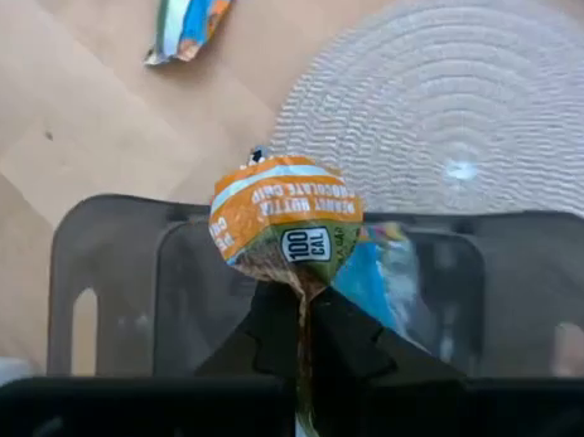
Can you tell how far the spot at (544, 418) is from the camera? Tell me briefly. Maybe 3.7 cm.
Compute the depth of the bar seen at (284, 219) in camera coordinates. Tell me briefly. It's 8.9 cm away.
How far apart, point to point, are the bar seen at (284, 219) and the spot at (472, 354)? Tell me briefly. Looks like 17.4 cm.
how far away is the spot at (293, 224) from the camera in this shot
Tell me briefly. Roughly 8.9 cm.
